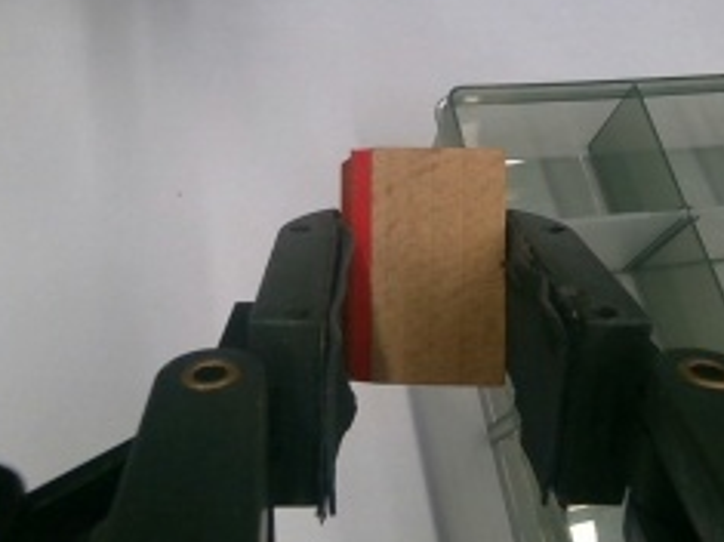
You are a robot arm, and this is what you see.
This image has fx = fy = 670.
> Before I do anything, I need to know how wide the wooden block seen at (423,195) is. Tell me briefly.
About 1.8 centimetres.
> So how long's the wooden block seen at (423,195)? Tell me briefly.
Around 2.9 centimetres, longest side.
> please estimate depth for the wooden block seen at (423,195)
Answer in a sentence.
I'd say 8.3 centimetres.
